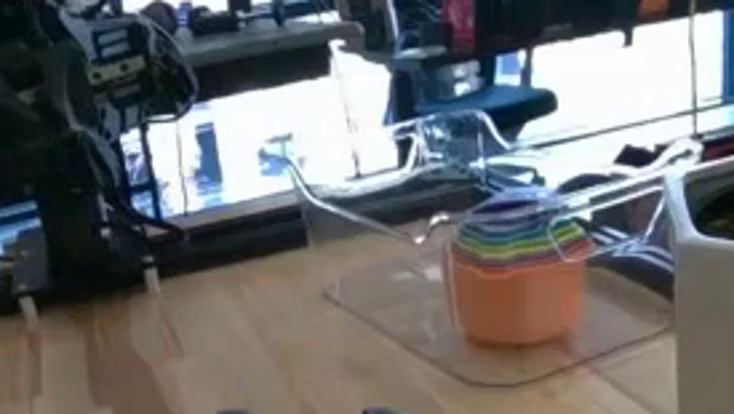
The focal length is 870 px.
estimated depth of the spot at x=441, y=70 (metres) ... 2.93
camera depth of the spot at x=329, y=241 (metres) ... 0.79
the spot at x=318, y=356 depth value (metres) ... 0.56
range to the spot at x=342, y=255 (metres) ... 0.75
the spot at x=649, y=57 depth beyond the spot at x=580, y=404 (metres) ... 2.90
